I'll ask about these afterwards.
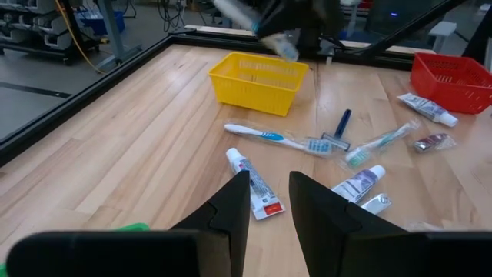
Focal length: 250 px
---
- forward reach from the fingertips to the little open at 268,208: 5 in
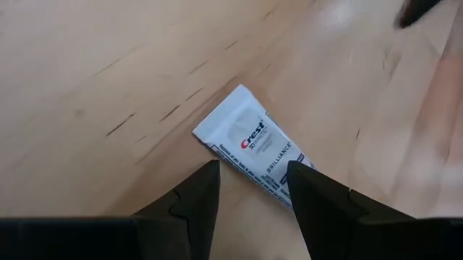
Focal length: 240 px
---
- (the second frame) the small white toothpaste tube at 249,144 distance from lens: 4 in
